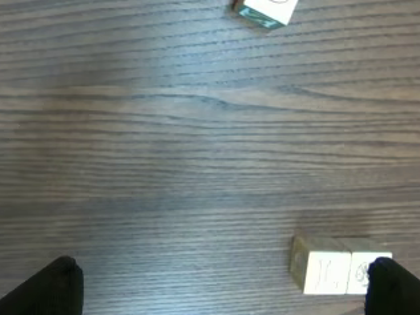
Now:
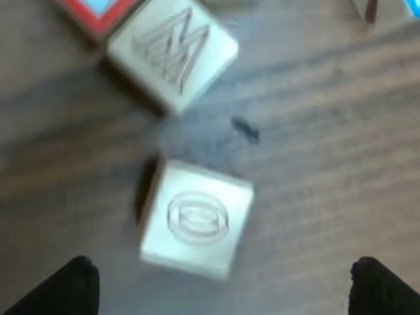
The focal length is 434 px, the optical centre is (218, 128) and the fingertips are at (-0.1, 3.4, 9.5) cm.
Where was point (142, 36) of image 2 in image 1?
out of view
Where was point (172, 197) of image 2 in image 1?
out of view
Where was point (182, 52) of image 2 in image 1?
out of view
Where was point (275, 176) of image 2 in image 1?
out of view
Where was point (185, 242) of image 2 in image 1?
out of view
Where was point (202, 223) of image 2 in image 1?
out of view
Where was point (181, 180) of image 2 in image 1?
out of view
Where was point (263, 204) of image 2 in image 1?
[303, 10]
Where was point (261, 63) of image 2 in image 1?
out of view
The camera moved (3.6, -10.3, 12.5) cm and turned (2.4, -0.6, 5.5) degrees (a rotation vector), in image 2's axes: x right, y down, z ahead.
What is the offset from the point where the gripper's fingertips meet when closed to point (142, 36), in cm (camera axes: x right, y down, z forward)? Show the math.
Match in image 1: out of view, so can't triangulate
Depth ~ 12.9 cm
Right of the camera = (x - centre x) * depth / focal length = (142 - 218) * 12.9 / 434 = -2.3 cm
Down from the camera = (y - centre y) * depth / focal length = (36 - 128) * 12.9 / 434 = -2.7 cm
Offset = (right, down, depth) - fingertips = (-2.3, -2.7, 12.9) - (-0.1, 3.4, 9.5) = (-2.2, -6.1, 3.4) cm
Would the fingertips close on that exact spot? no
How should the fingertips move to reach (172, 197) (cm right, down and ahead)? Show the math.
Match in image 1: out of view, so can't triangulate
Depth ~ 13.3 cm
Right of the camera = (x - centre x) * depth / focal length = (172 - 218) * 13.3 / 434 = -1.4 cm
Down from the camera = (y - centre y) * depth / focal length = (197 - 128) * 13.3 / 434 = 2.1 cm
Offset = (right, down, depth) - fingertips = (-1.4, 2.1, 13.3) - (-0.1, 3.4, 9.5) = (-1.3, -1.3, 3.8) cm
Would the fingertips close on that exact spot? no
